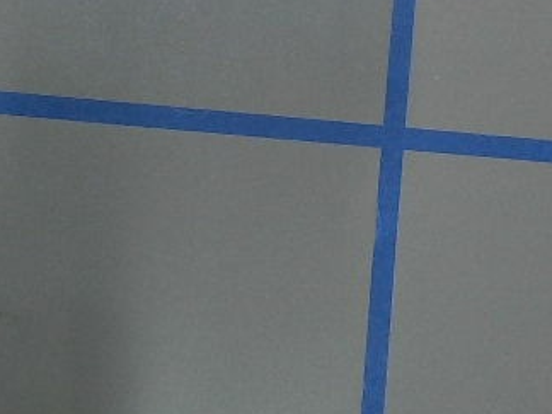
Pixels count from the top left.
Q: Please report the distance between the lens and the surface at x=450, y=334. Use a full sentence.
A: The range from the camera to the surface at x=450, y=334 is 14.0 in.
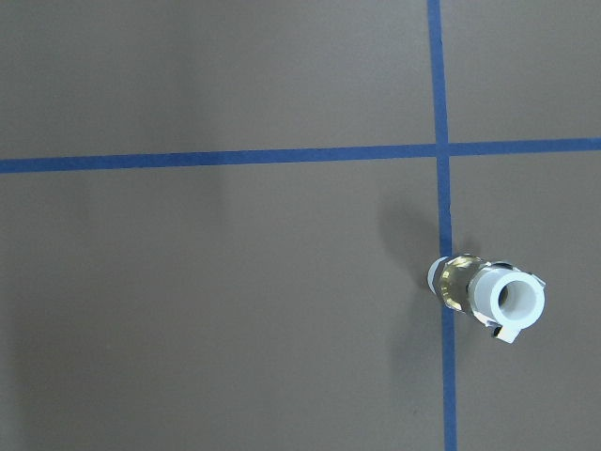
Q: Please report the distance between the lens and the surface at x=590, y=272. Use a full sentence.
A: The range from the camera to the surface at x=590, y=272 is 13.9 in.
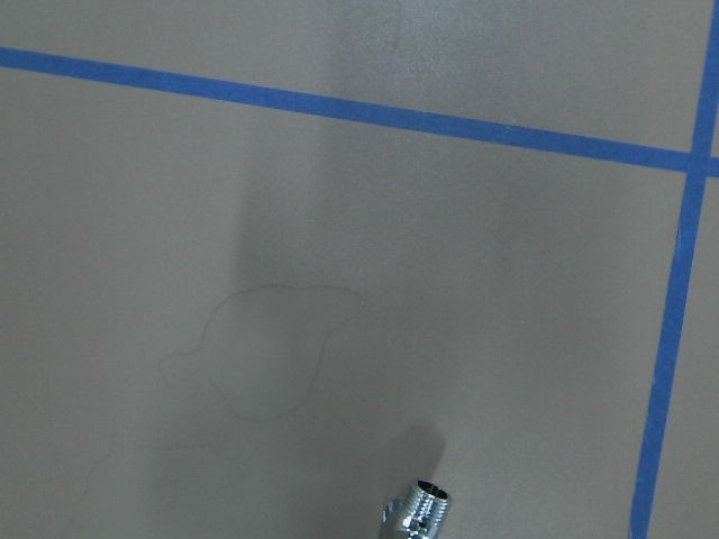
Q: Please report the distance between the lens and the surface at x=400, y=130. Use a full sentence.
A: The range from the camera to the surface at x=400, y=130 is 10.3 in.
